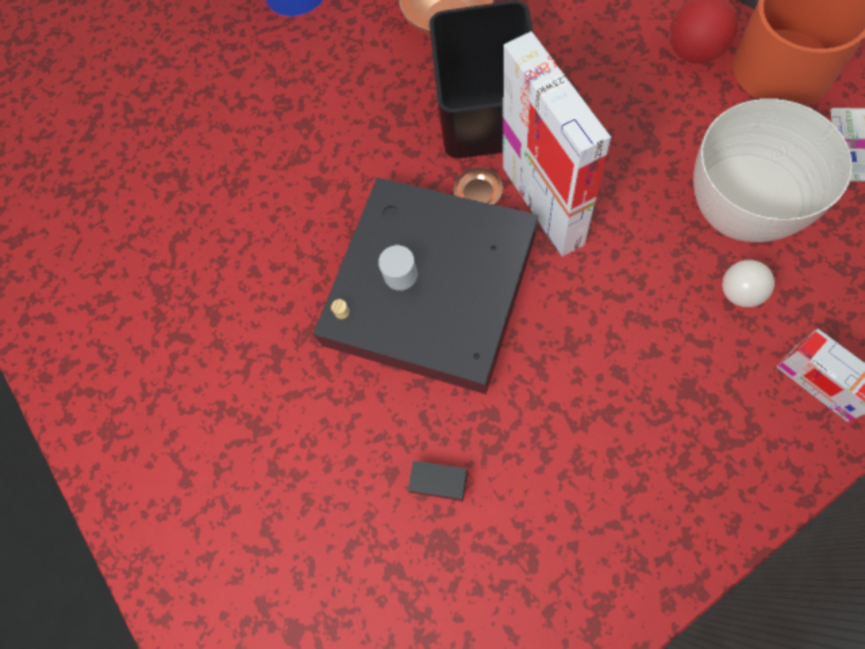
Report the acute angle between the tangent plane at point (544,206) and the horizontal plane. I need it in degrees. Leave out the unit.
90
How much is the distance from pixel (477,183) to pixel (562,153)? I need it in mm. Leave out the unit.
176
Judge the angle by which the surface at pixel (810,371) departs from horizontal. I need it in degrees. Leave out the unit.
89
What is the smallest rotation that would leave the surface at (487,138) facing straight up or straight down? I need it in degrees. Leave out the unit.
90
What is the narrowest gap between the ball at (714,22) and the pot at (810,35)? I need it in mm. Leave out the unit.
8
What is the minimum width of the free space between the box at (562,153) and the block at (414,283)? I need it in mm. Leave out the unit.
8
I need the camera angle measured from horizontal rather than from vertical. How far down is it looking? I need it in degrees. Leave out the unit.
69
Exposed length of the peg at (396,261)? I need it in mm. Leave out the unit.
29
